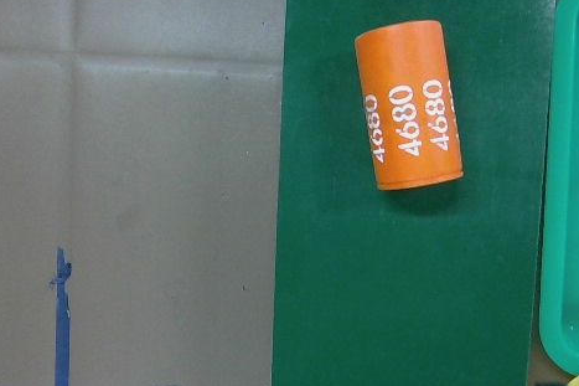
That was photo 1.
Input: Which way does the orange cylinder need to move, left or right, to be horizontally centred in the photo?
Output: left
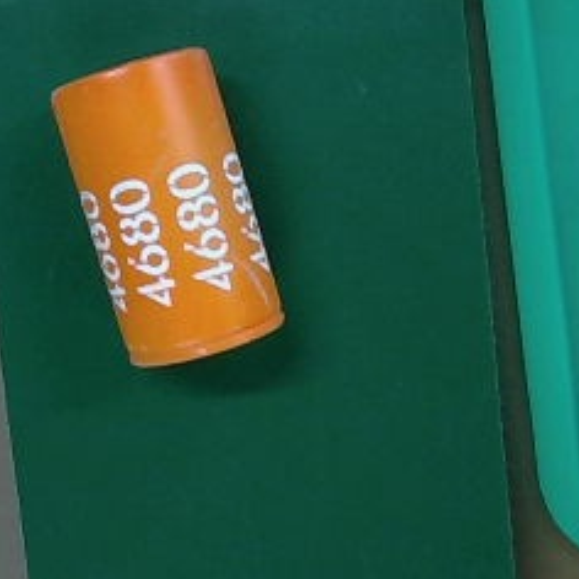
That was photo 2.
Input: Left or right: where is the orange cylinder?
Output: left
